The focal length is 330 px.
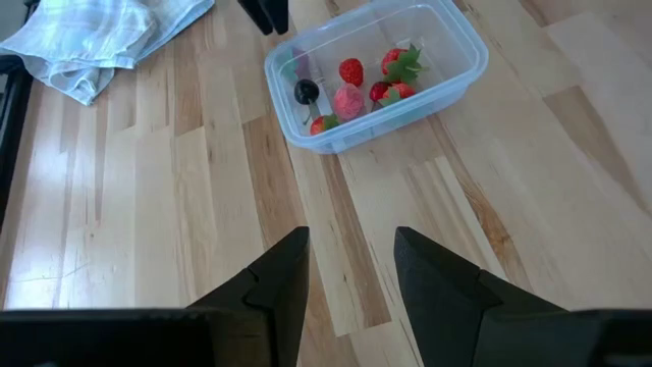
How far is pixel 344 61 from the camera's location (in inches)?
12.37

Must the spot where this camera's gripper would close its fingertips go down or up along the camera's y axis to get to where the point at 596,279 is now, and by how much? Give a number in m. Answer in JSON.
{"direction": "down", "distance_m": 0.044}

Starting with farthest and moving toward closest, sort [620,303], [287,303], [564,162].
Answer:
[564,162] > [620,303] > [287,303]

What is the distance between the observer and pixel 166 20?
0.445m

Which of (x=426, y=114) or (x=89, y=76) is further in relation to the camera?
(x=89, y=76)

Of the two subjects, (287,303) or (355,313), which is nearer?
(287,303)

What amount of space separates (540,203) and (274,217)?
0.215 metres

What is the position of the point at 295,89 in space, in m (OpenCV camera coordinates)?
(-0.033, -0.097, 0.328)

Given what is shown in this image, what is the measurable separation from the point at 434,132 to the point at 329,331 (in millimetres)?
188

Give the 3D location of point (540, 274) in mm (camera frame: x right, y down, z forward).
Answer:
(148, 62, 229)

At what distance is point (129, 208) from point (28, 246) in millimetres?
132

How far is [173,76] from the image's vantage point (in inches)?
16.29

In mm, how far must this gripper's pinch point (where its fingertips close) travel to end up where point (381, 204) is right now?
171

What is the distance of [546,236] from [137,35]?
50.5 cm

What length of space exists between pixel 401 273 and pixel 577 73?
288 mm

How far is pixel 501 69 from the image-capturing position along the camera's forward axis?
297 mm

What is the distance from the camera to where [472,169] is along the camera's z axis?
10.60 inches

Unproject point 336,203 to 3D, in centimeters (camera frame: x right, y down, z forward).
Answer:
(0.7, 1.5, 28.8)

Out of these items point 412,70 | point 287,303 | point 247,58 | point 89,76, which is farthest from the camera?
point 89,76

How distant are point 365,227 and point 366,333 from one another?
8.1 centimetres

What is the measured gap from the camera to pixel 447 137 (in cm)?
28.5

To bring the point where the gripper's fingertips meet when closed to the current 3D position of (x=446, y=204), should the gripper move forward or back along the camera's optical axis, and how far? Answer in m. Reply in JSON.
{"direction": "forward", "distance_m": 0.154}

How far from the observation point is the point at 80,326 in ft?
0.113

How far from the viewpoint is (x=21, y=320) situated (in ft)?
0.112

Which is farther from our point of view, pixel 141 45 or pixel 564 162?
pixel 141 45

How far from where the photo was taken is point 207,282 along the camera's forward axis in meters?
0.291

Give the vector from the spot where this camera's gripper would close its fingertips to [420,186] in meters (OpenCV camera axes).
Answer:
(0.066, -0.019, 0.165)
